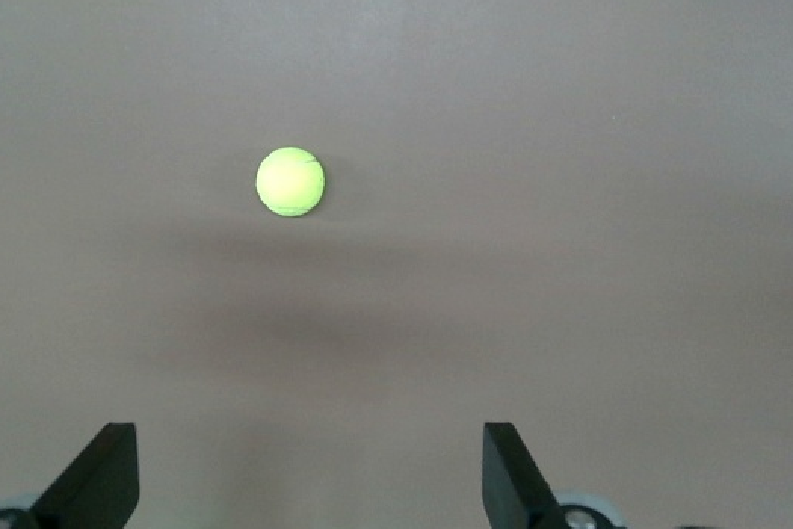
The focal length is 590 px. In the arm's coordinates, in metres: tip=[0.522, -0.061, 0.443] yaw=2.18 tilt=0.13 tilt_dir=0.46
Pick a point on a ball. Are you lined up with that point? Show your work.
Ball: at (287, 182)
Spot straight below the gripper: (346, 179)
Offset right in the picture ≈ -0.054 m
Offset up in the picture ≈ 0.007 m
Picture right, in the arm's axes = (cos(yaw), sin(yaw)) = (cos(2.18), sin(2.18)) = (-0.572, 0.820)
Picture up, in the arm's axes = (-sin(yaw), cos(yaw)) = (-0.820, -0.572)
Move = offset right × picture right + offset up × picture up = -0.054 × (-0.572, 0.820) + 0.007 × (-0.820, -0.572) = (0.025, -0.048) m
New position = tip + move = (0.522, -0.061) + (0.025, -0.048) = (0.547, -0.109) m
Distance to move = √(0.025² + (-0.048)²) = 0.054 m
Lined up (within 0.02 m)? 0.054 ≥ 0.02, so no
